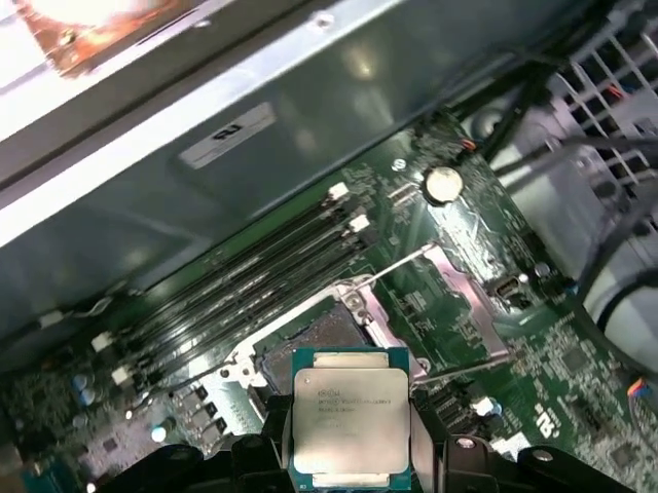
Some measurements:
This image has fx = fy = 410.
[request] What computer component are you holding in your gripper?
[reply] CPU
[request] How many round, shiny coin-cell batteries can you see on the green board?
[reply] Just one
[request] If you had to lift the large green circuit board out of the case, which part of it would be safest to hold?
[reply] Edges
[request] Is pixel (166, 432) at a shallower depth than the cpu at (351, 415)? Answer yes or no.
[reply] No
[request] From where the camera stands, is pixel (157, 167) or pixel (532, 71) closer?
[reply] pixel (157, 167)
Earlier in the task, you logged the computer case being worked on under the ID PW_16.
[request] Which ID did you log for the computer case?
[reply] PW_16
